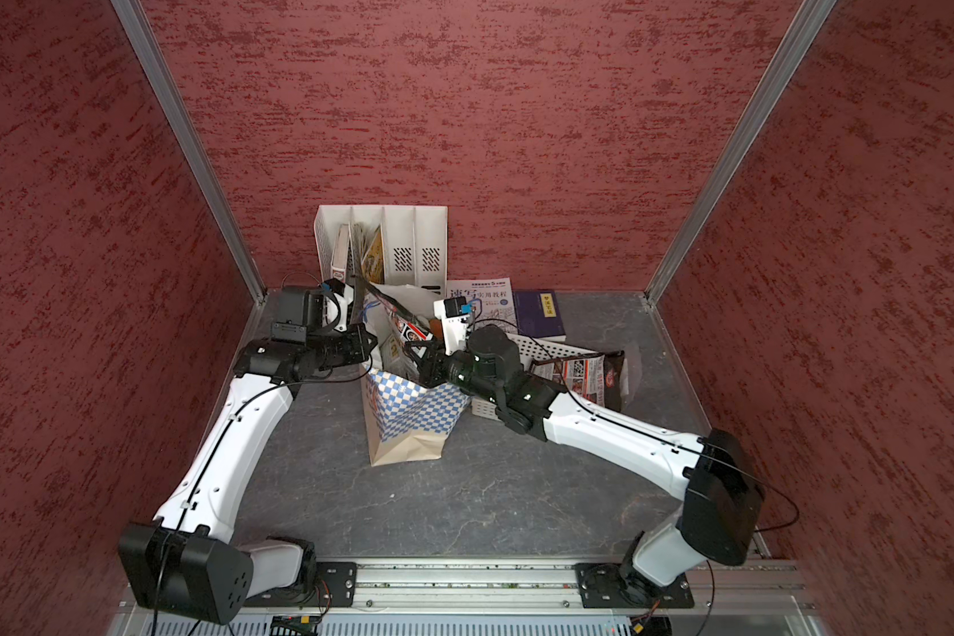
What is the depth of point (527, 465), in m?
0.905
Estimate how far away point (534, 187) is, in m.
1.010
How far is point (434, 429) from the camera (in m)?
0.838
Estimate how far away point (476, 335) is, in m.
0.595
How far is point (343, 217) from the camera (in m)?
1.058
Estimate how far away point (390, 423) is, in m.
0.757
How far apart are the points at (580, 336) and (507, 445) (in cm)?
39.4
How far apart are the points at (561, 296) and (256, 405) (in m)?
0.959
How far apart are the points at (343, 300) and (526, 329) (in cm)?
59.9
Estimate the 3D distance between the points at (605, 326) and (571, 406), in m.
0.681
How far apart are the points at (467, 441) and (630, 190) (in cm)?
72.7
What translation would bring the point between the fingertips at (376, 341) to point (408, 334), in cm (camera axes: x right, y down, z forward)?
6.3, -1.4, -3.8
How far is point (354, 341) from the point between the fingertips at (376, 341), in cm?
10.7
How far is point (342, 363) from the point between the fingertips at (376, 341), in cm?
10.9
